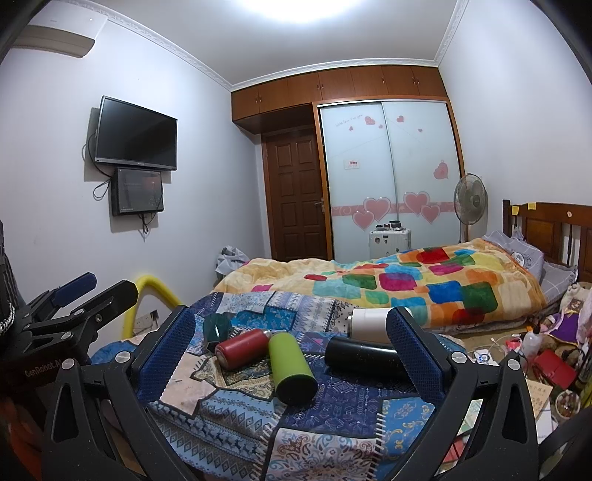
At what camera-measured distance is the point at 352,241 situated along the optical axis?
7.625 feet

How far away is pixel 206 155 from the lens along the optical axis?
201.2 cm

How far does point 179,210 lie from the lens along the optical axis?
167.4 cm

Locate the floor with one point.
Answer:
[483, 335]

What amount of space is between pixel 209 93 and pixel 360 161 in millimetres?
1776

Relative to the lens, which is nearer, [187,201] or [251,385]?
[251,385]

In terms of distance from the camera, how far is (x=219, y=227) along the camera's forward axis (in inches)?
87.33

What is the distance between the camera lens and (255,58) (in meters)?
1.79

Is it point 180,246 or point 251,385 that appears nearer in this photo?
point 251,385

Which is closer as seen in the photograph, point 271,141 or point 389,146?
point 389,146

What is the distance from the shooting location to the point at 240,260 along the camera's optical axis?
2.17 m

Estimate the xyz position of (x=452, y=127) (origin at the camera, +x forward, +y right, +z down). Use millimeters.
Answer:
(1733, 1743, -1258)

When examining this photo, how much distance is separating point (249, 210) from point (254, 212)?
13.6 cm

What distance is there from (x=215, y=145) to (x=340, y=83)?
5.016 ft

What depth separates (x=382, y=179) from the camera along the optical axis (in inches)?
83.61

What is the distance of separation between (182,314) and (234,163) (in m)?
2.70

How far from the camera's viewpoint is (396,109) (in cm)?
191.3

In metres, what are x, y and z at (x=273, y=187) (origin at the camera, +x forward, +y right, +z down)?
(3.135, -0.228, -0.816)
